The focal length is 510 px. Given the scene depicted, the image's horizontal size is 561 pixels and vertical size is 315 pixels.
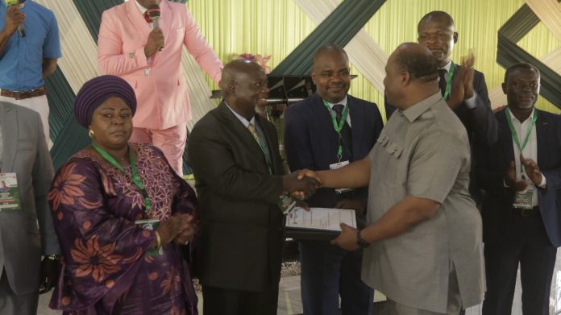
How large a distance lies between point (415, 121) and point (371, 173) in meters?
0.39

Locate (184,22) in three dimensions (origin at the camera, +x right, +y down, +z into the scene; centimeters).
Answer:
(-71, -101, 378)

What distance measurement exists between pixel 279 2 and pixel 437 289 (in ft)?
17.9

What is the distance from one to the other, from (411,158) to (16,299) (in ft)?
5.57

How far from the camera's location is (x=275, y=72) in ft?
22.5

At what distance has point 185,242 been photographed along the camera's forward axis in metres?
2.15

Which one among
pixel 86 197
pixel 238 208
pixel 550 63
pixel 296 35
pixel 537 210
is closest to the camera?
pixel 86 197

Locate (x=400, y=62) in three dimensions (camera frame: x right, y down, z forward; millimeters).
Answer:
(485, -385, 2053)

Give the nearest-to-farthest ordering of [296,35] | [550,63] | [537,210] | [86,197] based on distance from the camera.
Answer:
[86,197] < [537,210] < [296,35] < [550,63]

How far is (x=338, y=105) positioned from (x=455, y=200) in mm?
927

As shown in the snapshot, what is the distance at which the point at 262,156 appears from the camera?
2.39 meters

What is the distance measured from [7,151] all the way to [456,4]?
7.46 m

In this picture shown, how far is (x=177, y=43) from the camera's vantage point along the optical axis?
3721 millimetres

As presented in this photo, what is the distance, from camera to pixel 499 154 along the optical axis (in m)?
3.07

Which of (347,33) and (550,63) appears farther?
(550,63)

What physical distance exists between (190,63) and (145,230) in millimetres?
4474

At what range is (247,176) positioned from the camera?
2.26 meters

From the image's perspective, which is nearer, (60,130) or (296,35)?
(60,130)

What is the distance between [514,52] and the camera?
8414mm

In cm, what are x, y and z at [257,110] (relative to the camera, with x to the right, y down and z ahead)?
(-12, -25, 274)

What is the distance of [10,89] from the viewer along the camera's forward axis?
3535 millimetres

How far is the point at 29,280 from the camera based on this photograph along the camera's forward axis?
2.06 m

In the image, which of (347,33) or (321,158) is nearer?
(321,158)
